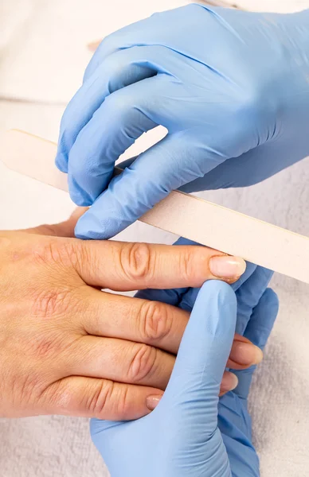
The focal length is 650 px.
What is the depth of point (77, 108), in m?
0.263
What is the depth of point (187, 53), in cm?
25.3
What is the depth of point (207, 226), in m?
0.254
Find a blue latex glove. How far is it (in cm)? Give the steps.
Location: (196, 397)
Edges: (156, 476), (263, 271)
Apparent size = sqrt((263 - 156)^2 + (476 - 271)^2) = 231 px
Actual size ≈ 9.0 cm
Depth = focal length * actual size / apparent size = 650 * 9.0 / 231 = 25.3 cm
